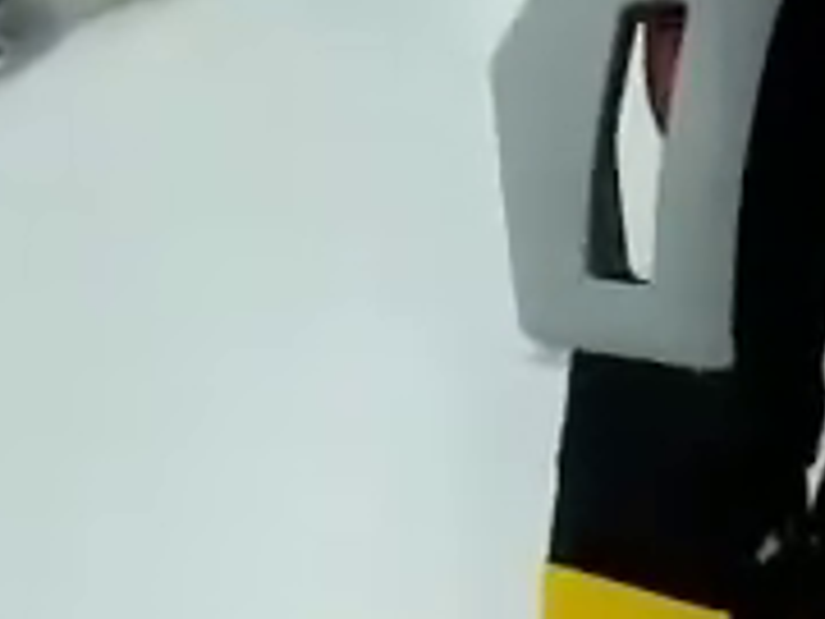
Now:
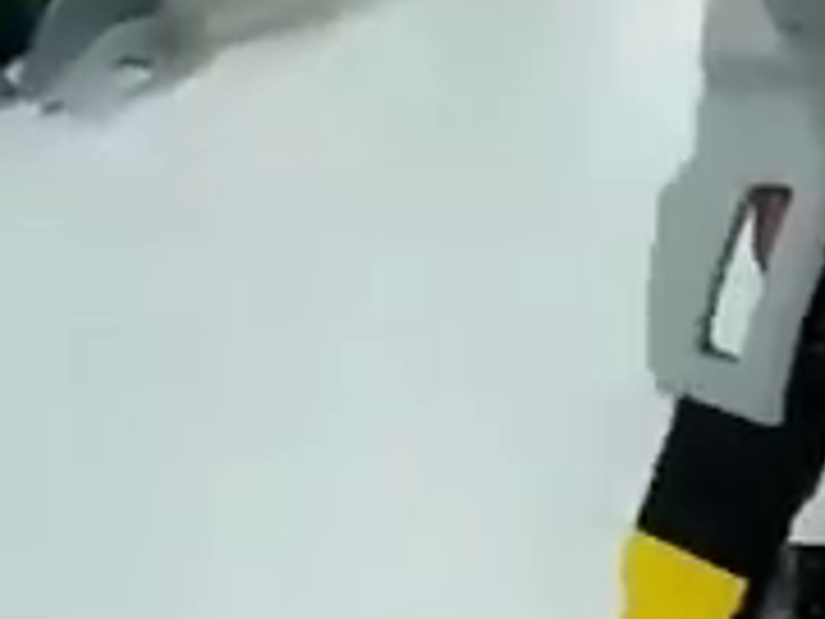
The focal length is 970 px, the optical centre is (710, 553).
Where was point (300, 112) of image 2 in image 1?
[150, 85]
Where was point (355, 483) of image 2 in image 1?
[201, 473]
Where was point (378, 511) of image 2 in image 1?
[225, 501]
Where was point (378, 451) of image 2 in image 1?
[224, 435]
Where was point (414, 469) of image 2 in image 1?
[262, 451]
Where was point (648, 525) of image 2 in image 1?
moved
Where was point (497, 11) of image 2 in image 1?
out of view
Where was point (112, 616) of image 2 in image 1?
out of view
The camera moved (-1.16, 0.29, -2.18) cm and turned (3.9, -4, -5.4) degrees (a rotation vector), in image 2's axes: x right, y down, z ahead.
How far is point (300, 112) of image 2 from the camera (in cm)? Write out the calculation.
In image 1: (150, 85)
Lens distortion: too large to triangulate
Depth ≈ 40.5 cm
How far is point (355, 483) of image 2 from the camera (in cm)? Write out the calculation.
In image 1: (201, 473)
Lens distortion: too large to triangulate
Depth ≈ 22.6 cm
